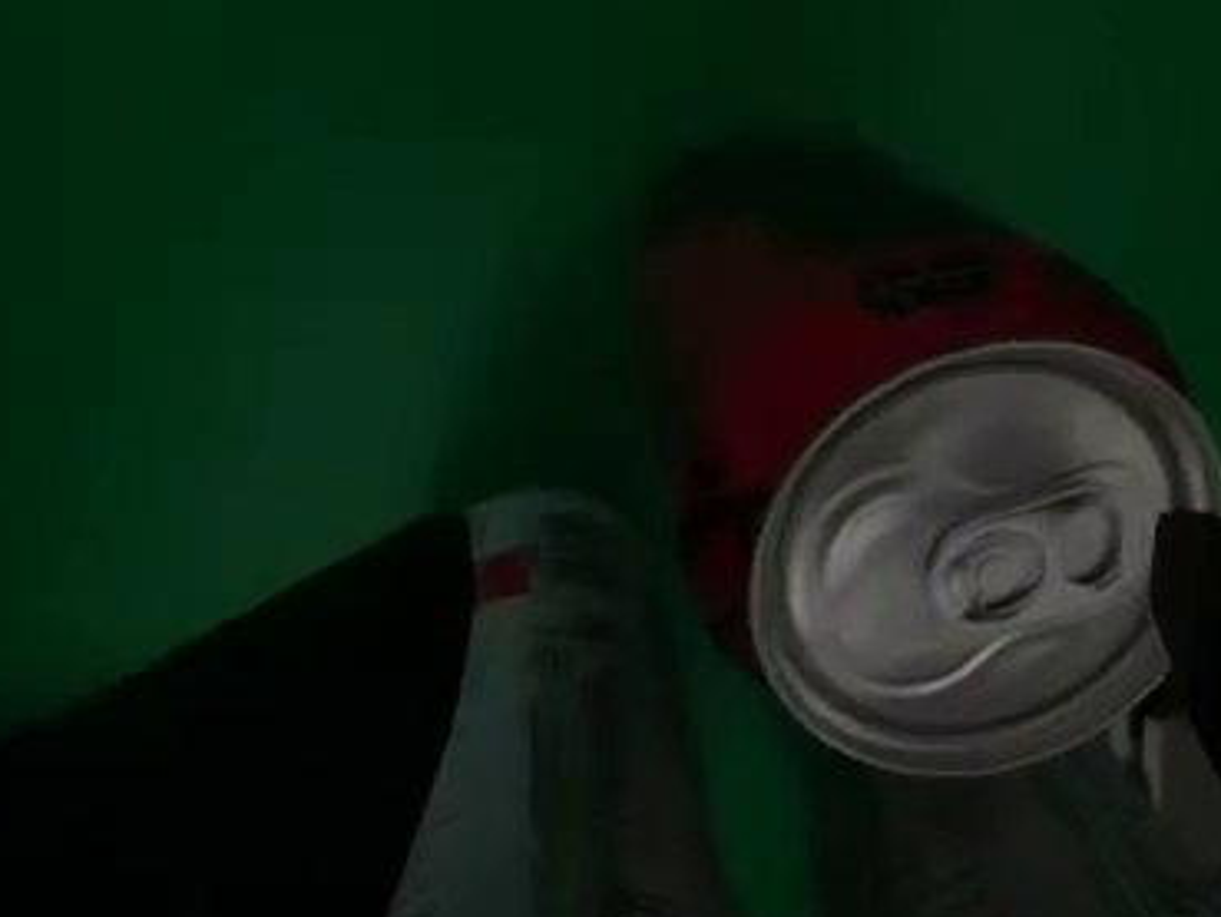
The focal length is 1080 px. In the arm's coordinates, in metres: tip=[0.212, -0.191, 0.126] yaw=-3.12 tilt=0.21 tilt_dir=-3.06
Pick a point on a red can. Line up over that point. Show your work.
Red can: at (994, 557)
Where the gripper would land: (789, 539)
Gap right in the picture ≈ 0.023 m
Gap up in the picture ≈ -0.004 m
Picture right, in the arm's axes = (cos(yaw), sin(yaw)) = (cos(-3.12), sin(-3.12)) = (-1.000, -0.022)
Picture up, in the arm's axes = (-sin(yaw), cos(yaw)) = (0.022, -1.000)
Move = gap right · picture right + gap up · picture up = 0.023 · (-1.000, -0.022) + (-0.004) · (0.022, -1.000) = (-0.023, 0.003) m
Goal = tip + move = (0.212, -0.191) + (-0.023, 0.003) = (0.189, -0.188) m
Distance to move = √((-0.023)² + 0.003²) = 0.023 m
Already lined up (within 0.02 m)? 0.023 ≥ 0.02, so no
